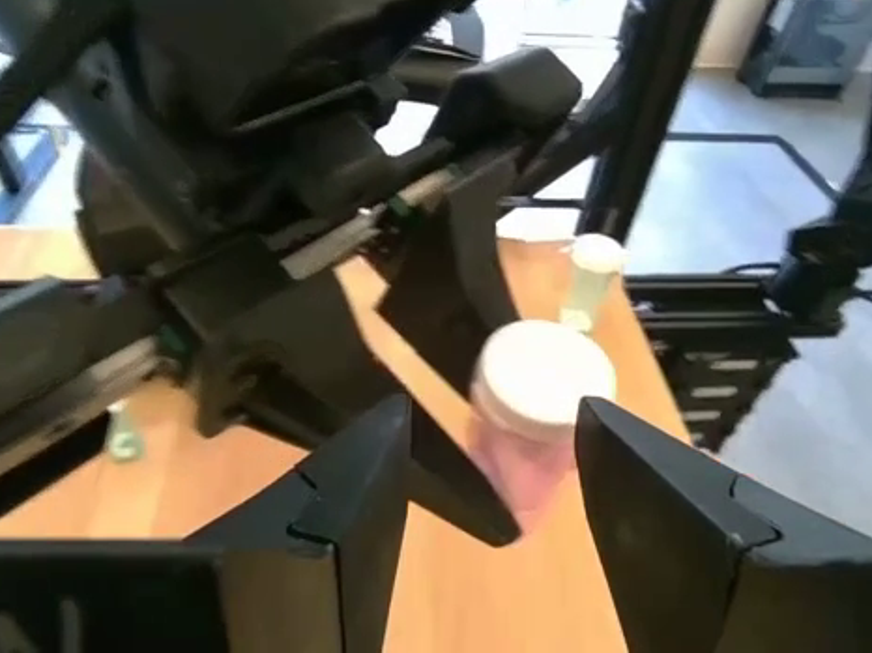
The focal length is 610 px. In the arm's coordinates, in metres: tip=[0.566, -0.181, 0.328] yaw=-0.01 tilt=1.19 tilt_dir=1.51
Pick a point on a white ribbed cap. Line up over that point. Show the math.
White ribbed cap: pixel (545, 365)
Going straight down, the gripper lands at: (470, 530)
Offset right in the picture ~ 0.011 m
Offset up in the picture ~ 0.017 m
Picture right, in the arm's axes = (cos(yaw), sin(yaw)) = (cos(-0.01), sin(-0.01)) = (1.000, -0.010)
Picture up, in the arm's axes = (-sin(yaw), cos(yaw)) = (0.010, 1.000)
Move = offset right * picture right + offset up * picture up = 0.011 * (1.000, -0.010) + 0.017 * (0.010, 1.000) = (0.011, 0.017) m
Goal = tip + move = (0.566, -0.181) + (0.011, 0.017) = (0.577, -0.164) m
Distance to move = sqrt(0.011**2 + 0.017**2) = 0.02025 m
Lined up before the move (within 0.02 m)? 0.02025 >= 0.02, so no
